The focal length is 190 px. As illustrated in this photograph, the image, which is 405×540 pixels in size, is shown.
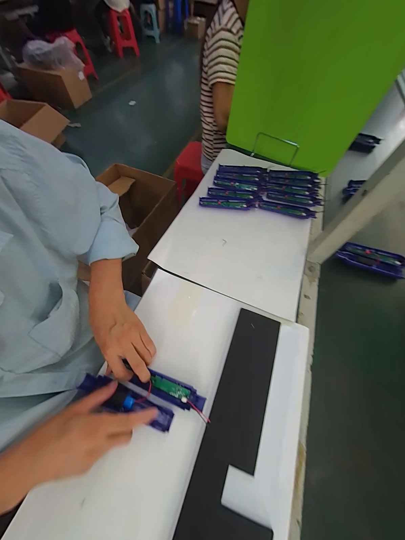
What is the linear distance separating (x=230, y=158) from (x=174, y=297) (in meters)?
0.61

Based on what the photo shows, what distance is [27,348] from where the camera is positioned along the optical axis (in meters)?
0.25

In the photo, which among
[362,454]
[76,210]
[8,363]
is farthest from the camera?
[362,454]

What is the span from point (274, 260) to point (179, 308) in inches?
10.76

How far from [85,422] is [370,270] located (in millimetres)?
688

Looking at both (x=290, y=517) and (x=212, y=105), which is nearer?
(x=290, y=517)

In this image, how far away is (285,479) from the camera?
29.8cm

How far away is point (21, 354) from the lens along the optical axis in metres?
0.24

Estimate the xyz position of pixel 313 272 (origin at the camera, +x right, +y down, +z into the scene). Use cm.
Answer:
(29.0, 0.8, 49.7)

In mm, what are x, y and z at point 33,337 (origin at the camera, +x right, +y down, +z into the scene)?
(-221, 88, 249)

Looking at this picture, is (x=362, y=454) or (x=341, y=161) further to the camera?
(x=341, y=161)

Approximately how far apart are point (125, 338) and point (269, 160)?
2.513 ft

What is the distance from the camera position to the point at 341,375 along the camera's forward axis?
0.44m

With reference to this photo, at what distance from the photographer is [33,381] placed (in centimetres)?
27.2

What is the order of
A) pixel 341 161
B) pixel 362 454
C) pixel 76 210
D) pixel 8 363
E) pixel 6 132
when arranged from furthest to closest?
pixel 341 161, pixel 362 454, pixel 76 210, pixel 8 363, pixel 6 132

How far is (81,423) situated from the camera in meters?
0.26

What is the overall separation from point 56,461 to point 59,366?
0.13 m

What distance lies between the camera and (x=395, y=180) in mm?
304

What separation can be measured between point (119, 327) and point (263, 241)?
40.4cm

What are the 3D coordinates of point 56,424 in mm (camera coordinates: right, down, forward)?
(-192, 203, 250)

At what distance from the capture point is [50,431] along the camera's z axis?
24.3cm

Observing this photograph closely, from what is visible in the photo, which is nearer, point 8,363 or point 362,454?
point 8,363

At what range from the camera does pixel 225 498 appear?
0.932 feet
